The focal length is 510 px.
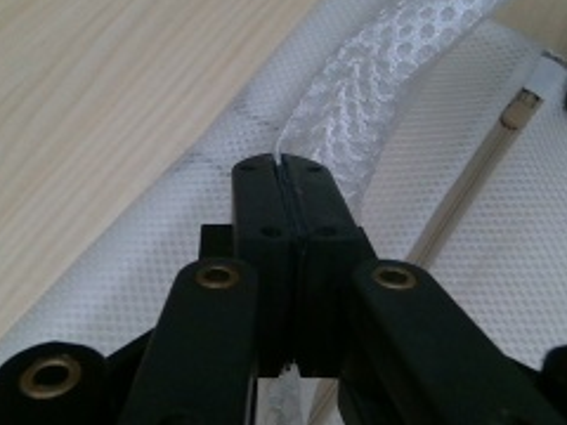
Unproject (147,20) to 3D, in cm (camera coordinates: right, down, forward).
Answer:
(-7.9, -11.2, 28.8)

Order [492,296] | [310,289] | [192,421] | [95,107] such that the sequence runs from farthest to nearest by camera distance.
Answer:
[95,107]
[492,296]
[310,289]
[192,421]

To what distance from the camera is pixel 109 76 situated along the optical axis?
0.888 feet

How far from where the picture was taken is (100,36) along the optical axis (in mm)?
281

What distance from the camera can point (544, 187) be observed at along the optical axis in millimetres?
259

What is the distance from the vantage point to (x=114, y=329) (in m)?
0.22

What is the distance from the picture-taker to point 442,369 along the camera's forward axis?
0.196ft

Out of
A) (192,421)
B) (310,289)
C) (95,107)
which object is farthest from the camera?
(95,107)

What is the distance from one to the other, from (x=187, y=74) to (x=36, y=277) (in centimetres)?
13.1

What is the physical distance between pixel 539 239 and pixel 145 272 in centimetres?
18.2

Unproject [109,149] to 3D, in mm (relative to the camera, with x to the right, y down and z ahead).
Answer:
(-88, -32, 252)

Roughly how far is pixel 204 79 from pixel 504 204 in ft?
0.54

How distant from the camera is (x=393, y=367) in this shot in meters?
0.07

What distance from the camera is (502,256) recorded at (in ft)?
0.80

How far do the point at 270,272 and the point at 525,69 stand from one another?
258 millimetres

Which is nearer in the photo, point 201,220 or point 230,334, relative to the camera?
point 230,334

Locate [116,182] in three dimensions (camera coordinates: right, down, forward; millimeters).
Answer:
(-82, -14, 245)

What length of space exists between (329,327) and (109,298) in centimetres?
16.2

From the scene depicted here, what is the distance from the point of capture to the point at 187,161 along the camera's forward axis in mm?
253

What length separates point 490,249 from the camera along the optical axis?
24.4 cm

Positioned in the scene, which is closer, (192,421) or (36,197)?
(192,421)
